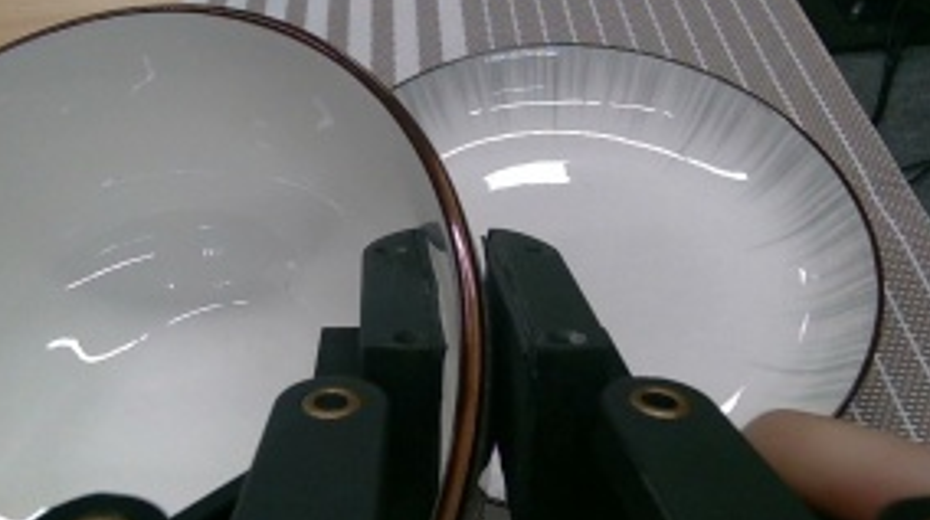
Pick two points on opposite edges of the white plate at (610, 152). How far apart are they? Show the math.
Real size ≈ 16.7 cm
Edge pixels: (493, 55), (860, 376)
Size in the image = √((860 - 493)² + (376 - 55)²) = 488 px
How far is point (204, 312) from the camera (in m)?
0.174
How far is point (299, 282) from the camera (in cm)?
16.5
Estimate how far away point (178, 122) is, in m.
0.165
